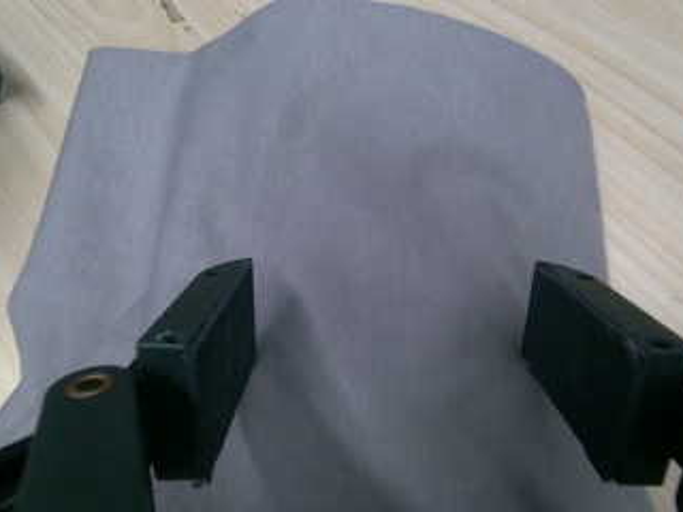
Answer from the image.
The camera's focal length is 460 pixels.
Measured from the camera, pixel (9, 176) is 18.2 cm away.
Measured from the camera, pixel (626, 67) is 18.0 cm away.
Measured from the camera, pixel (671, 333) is 6.7 cm away.
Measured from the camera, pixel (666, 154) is 16.2 cm away.
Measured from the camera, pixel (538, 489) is 9.1 cm away.
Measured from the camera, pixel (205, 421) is 7.0 cm away.
